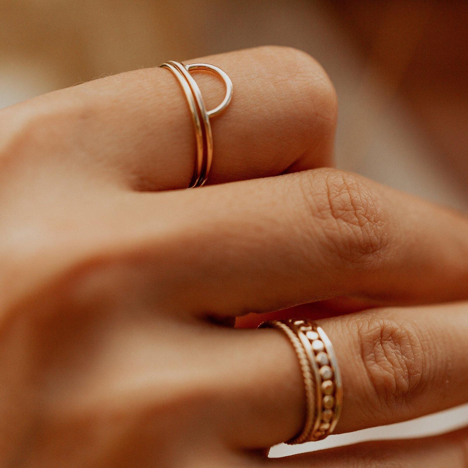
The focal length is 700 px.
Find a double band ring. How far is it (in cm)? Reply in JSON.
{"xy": [200, 113], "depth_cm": 10.1}
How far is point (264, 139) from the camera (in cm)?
10.5
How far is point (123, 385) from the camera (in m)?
0.09
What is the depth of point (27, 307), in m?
0.09
